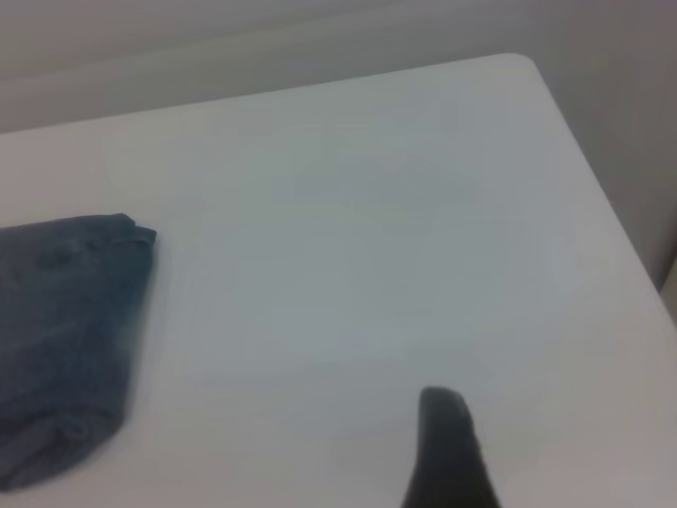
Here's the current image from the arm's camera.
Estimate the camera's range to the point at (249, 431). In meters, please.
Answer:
0.462 m
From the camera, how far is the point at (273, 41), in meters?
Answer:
0.726 m
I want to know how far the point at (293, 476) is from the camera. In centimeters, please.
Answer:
43.7 cm
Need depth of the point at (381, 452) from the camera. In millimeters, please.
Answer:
440 mm
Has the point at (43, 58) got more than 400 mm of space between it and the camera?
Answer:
Yes
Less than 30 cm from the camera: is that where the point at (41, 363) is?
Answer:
No
